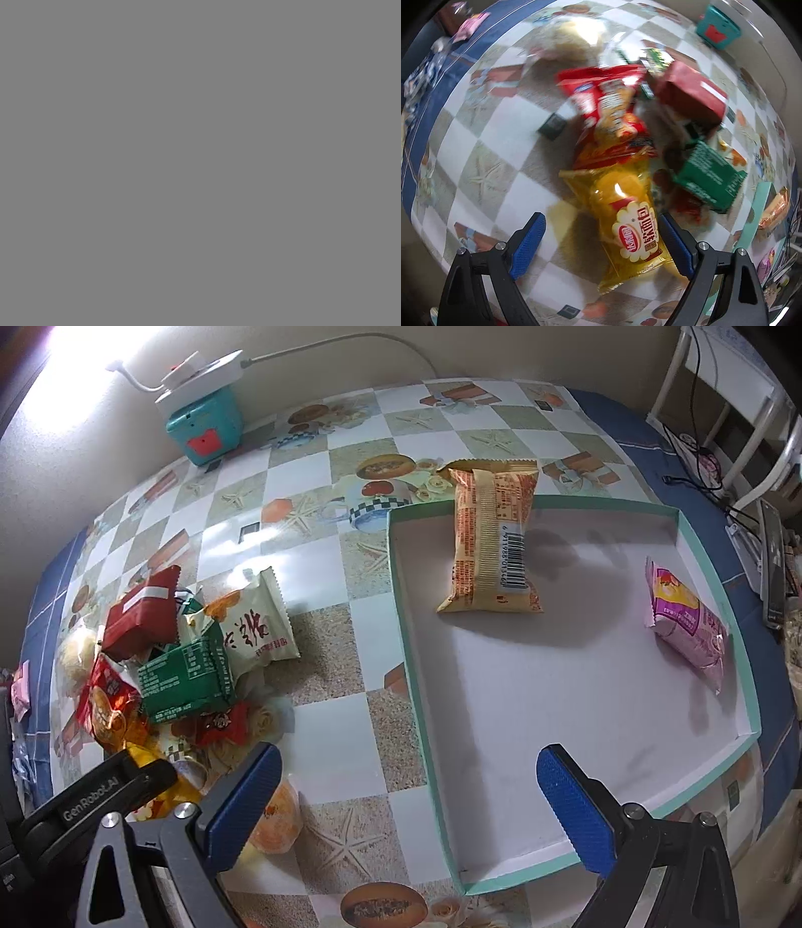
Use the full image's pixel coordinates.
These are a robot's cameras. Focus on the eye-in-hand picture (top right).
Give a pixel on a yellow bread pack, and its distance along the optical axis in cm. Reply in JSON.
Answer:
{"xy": [626, 220], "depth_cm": 9.3}

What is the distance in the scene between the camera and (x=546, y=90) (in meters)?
0.133

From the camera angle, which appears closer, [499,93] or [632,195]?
[632,195]

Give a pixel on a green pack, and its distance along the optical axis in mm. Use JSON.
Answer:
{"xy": [708, 172], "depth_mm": 103}

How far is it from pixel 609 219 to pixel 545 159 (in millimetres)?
77

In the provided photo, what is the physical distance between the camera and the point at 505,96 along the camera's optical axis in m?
0.128

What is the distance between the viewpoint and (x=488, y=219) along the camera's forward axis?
0.391ft

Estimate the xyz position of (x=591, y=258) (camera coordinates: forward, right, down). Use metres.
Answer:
(0.128, -0.009, 0.081)

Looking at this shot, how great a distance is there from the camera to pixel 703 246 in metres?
0.065

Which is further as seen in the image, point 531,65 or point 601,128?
point 531,65

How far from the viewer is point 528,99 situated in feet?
0.428

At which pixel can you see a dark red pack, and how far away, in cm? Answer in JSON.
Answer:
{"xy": [689, 93], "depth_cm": 9.1}

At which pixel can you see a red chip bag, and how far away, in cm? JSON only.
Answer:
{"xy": [606, 105], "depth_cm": 9.7}

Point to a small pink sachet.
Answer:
(468,25)

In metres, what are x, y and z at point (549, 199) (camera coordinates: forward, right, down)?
(0.128, -0.045, 0.024)

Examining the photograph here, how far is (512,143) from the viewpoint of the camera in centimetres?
12.7

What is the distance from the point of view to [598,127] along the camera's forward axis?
9.7cm

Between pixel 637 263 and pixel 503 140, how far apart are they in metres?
0.159

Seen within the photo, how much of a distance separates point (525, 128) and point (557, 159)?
1.78 inches

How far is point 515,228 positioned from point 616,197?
0.101 metres

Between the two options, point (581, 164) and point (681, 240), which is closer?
point (681, 240)

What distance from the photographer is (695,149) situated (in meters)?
0.101
